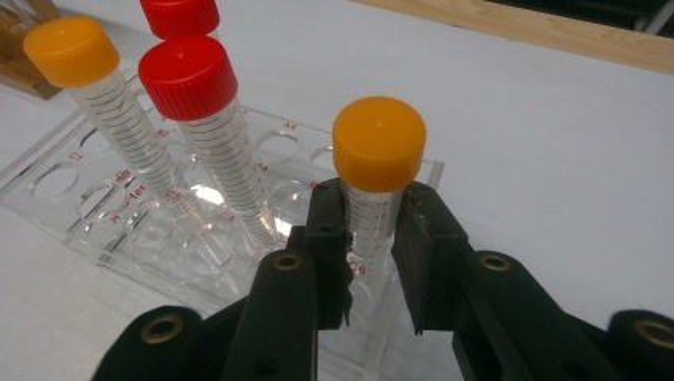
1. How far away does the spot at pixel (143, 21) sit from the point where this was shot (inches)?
~12.7 inches
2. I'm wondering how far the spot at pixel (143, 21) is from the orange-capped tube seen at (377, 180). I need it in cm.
~35.8 centimetres
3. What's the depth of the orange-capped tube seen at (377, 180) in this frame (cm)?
~6.2 centimetres
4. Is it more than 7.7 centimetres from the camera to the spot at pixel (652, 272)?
yes
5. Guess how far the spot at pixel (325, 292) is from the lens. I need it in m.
~0.079 metres
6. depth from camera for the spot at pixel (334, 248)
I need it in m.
~0.076 metres
